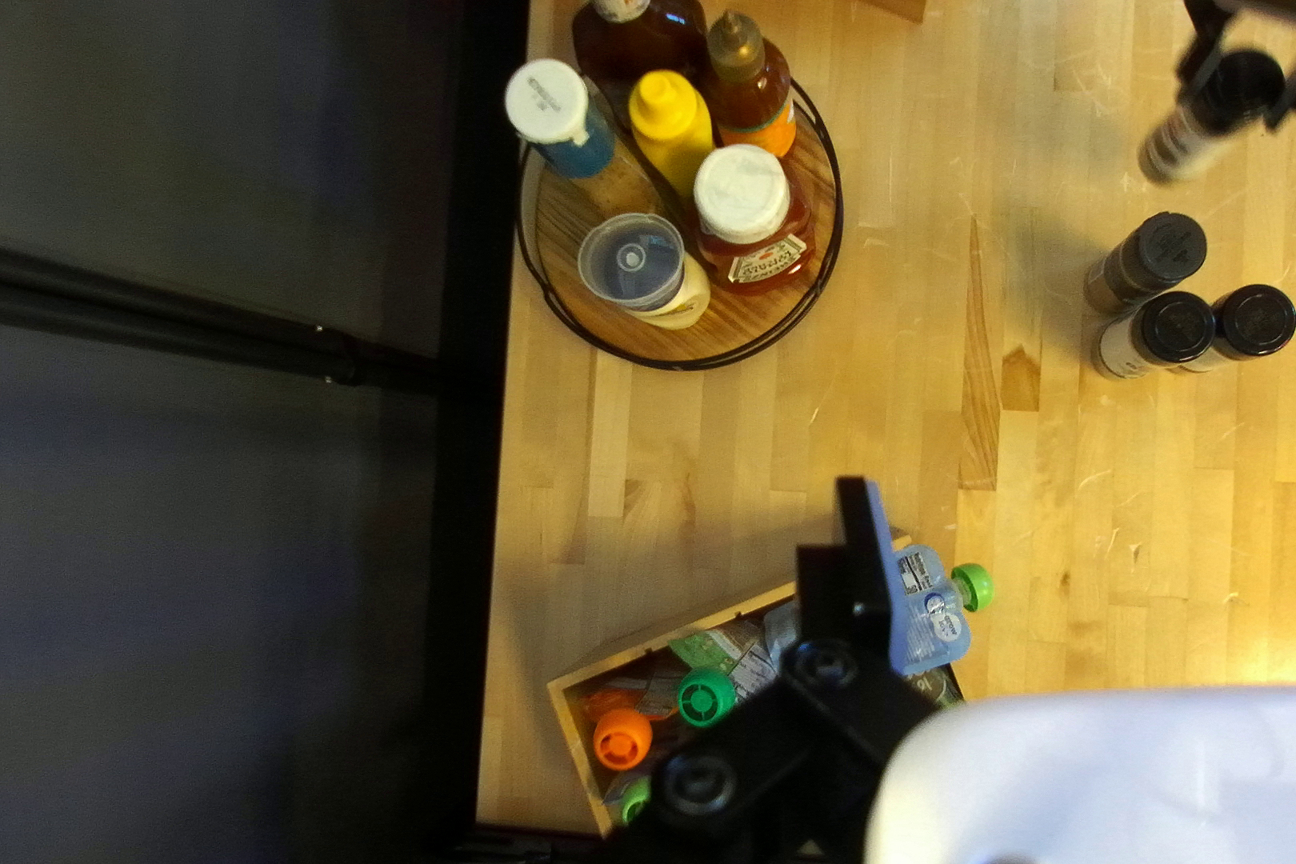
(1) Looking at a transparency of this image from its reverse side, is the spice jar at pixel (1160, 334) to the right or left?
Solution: Left
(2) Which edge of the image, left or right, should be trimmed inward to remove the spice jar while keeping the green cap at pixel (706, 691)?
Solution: Right
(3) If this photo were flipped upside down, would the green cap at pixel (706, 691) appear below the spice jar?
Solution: No
